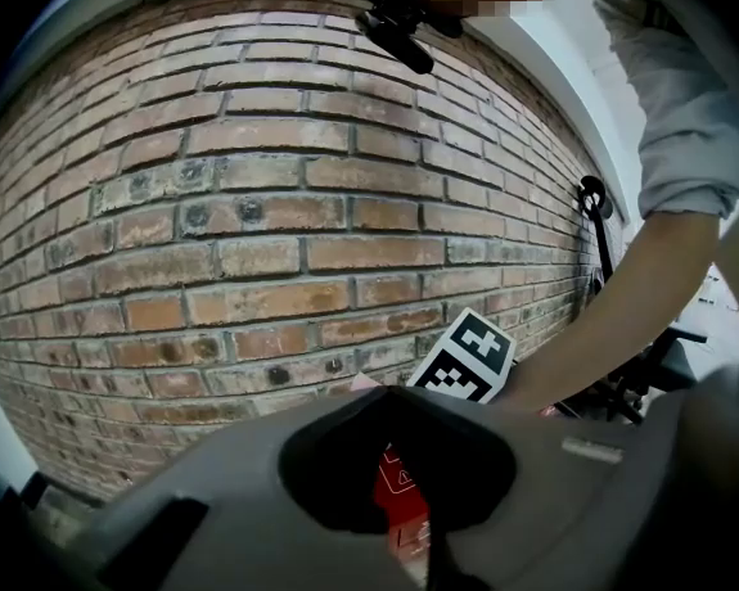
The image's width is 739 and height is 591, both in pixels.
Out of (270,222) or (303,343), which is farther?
(303,343)

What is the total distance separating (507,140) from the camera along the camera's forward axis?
0.340m

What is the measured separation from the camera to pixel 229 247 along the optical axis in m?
0.223

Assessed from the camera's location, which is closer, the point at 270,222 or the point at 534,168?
the point at 270,222

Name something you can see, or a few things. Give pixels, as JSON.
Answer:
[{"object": "red box", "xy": [399, 496]}]

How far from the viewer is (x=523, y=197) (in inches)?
15.32

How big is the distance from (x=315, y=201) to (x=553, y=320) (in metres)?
0.884

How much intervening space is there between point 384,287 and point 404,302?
46 mm

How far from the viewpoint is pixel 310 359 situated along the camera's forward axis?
289mm

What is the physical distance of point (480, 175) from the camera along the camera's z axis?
1.081ft

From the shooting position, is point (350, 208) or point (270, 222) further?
point (350, 208)

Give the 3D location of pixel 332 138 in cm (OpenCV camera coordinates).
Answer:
(-5.7, -22.9, 23.4)

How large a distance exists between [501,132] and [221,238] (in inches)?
24.62

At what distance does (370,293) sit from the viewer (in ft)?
0.987

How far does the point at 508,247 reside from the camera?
15.52 inches

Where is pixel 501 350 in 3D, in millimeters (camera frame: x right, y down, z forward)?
(119, 50, 149)

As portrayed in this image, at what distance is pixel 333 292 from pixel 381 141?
0.248m

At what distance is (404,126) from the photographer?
262 mm
